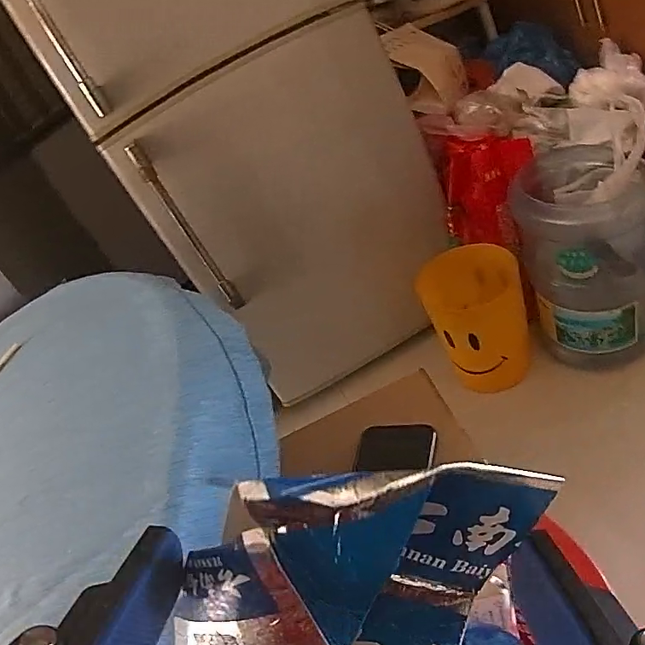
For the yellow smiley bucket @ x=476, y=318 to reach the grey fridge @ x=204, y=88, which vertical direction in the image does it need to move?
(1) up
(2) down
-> 1
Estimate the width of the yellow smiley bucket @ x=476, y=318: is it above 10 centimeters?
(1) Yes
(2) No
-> 1
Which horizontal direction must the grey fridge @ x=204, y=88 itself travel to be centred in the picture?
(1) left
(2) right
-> 2
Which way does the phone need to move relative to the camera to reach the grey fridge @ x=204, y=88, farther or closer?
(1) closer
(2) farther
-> 2
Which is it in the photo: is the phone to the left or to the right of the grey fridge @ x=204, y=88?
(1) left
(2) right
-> 2
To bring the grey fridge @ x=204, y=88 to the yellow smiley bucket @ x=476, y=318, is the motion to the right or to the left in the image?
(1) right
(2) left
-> 1
